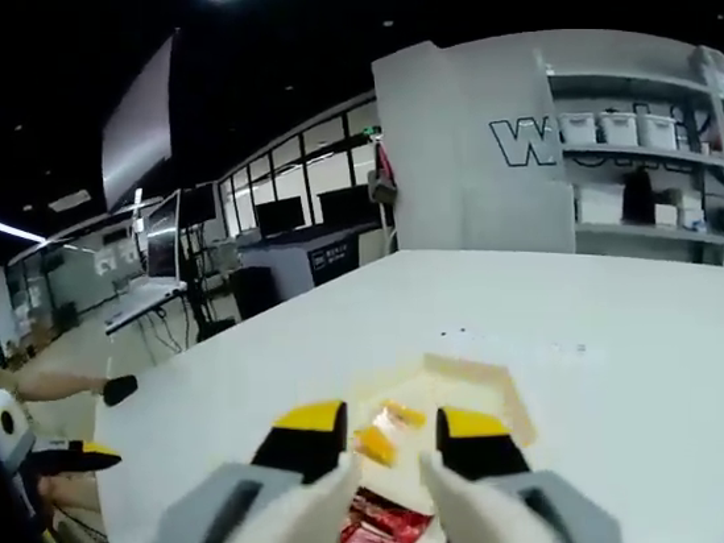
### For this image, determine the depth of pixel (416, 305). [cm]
Close to 58.7 centimetres.

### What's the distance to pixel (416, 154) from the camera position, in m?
Somewhere near 2.445 metres.

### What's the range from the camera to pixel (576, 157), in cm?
Estimated at 165.3 centimetres.

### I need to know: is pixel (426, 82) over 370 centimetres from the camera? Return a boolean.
false

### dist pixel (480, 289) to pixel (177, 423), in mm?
My estimate is 657 millimetres.

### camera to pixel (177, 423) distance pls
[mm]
It's roughly 297 millimetres from the lens.

